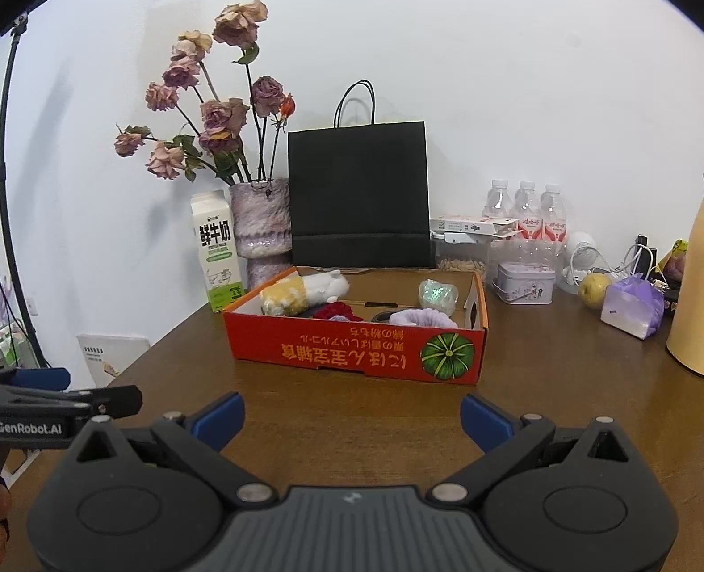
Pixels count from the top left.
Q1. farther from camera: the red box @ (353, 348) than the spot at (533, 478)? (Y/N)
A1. Y

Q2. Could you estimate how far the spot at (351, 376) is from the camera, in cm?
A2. 38.4 cm

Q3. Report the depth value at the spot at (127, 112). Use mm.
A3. 682 mm

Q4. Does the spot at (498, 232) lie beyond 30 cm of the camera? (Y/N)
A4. Y

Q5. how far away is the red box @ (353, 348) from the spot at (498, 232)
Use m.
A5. 0.342 m

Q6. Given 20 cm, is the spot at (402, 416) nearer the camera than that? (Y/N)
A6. N

